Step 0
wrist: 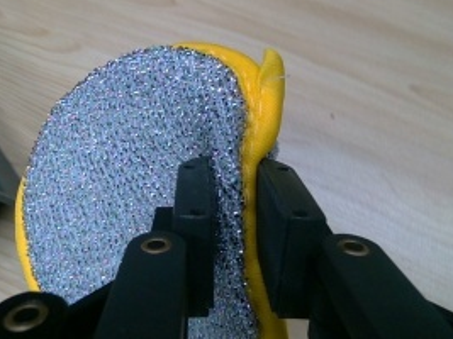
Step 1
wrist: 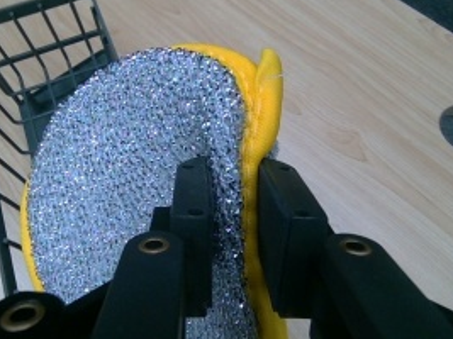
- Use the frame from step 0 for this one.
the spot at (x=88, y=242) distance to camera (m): 0.108
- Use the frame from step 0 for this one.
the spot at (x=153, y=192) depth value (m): 0.105
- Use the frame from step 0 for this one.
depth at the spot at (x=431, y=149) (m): 0.221
